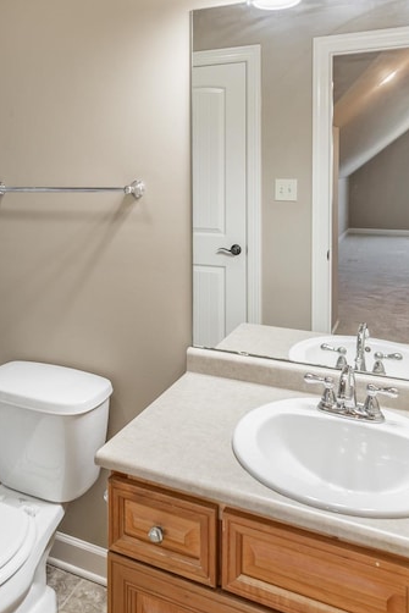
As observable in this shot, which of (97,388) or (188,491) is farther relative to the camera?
(97,388)

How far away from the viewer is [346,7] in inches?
55.0

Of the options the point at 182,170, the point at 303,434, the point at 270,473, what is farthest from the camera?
the point at 182,170

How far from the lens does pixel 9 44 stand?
6.03ft

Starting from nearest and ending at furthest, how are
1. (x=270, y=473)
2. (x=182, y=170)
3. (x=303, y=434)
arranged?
1. (x=270, y=473)
2. (x=303, y=434)
3. (x=182, y=170)

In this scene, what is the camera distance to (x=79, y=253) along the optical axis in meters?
1.89

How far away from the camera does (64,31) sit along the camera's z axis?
1739 millimetres

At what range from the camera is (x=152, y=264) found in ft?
5.85

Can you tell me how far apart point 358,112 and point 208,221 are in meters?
0.52

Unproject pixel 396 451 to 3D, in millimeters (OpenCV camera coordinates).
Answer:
(420, 310, 1317)

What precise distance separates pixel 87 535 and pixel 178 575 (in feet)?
3.25

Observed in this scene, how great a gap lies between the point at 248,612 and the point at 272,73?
1.30m

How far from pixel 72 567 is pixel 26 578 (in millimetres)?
600

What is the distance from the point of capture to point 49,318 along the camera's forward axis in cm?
199

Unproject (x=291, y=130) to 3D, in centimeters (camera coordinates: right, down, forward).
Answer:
(24, -51, 152)

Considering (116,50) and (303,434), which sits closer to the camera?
(303,434)

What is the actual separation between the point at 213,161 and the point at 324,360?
0.66 m

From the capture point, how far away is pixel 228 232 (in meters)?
1.65

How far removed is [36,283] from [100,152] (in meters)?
0.56

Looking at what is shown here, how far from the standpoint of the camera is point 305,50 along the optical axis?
4.80 feet

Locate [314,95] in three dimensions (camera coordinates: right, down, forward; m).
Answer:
(0.30, -0.59, 1.48)

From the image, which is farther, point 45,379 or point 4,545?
point 45,379

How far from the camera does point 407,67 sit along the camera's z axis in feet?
4.57
